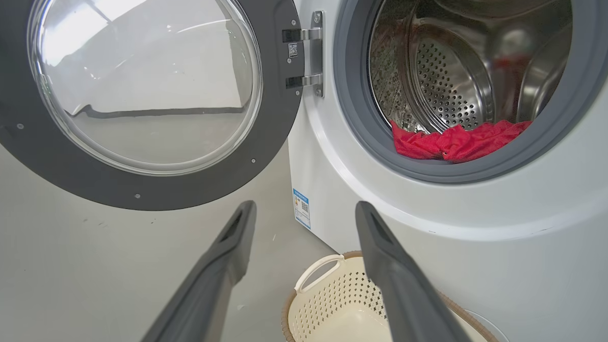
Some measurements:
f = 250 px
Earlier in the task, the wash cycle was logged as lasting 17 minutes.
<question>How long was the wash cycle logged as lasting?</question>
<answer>17 minutes</answer>
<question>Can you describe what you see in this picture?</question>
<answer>A white front-loading washing machine stands with its round door open and red fabric at the edge of its drum, while a cream perforated basket sits on the floor below, near the gripper's two dark fingers.</answer>
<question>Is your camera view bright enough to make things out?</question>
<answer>Yes, the scene is brightly lit and easy to make out.</answer>
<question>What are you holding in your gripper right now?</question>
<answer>Nothing; the gripper's fingers are open and empty.</answer>
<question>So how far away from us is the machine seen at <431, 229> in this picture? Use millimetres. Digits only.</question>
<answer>396</answer>
